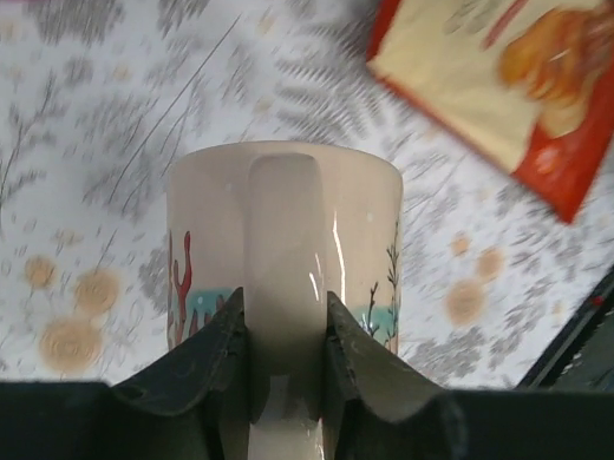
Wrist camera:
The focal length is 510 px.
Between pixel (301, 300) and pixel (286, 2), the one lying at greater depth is pixel (286, 2).
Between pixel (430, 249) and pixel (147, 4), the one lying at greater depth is pixel (430, 249).
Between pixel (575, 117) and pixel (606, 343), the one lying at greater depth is pixel (606, 343).
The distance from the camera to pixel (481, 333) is 469 mm.
